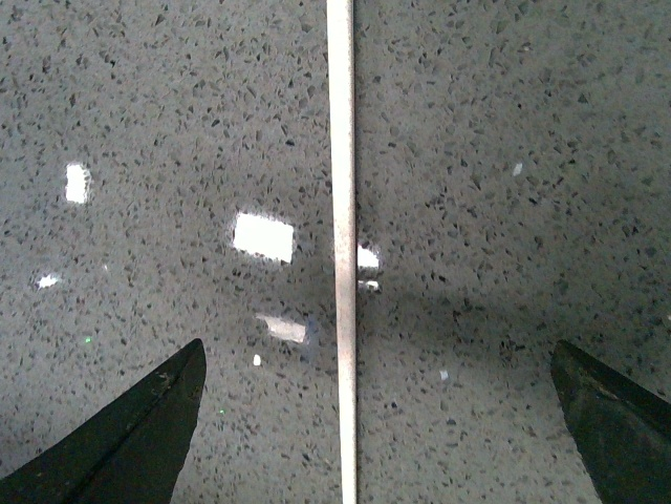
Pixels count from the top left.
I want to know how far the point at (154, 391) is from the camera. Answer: 7.8 cm.
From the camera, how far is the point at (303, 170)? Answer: 13.0 cm.
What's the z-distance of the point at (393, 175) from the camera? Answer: 12.5 cm.
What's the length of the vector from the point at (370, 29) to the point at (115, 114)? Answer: 8.7 cm.
